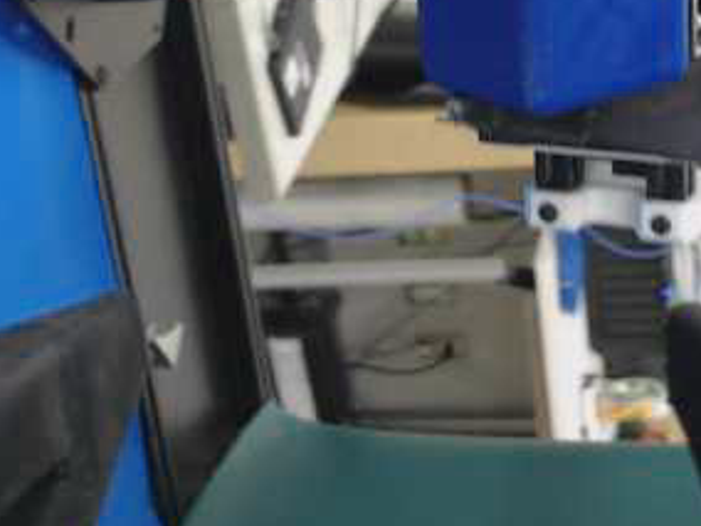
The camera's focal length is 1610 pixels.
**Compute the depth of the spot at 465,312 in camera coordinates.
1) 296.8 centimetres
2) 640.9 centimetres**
1

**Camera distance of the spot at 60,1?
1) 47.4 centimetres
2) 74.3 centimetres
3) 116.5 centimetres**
2

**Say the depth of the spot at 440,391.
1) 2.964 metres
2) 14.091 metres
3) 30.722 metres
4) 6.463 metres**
1

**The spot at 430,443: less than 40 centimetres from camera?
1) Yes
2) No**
2

